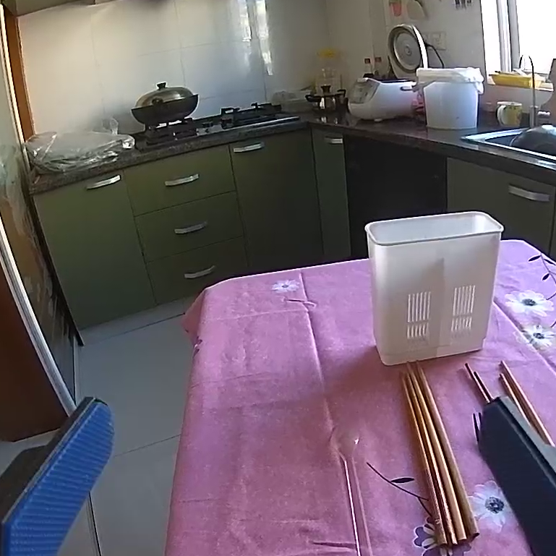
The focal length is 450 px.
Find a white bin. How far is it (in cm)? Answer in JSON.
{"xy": [434, 266], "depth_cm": 44.4}
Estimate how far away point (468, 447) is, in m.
0.381
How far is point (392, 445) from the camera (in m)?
0.400
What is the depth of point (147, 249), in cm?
187.8
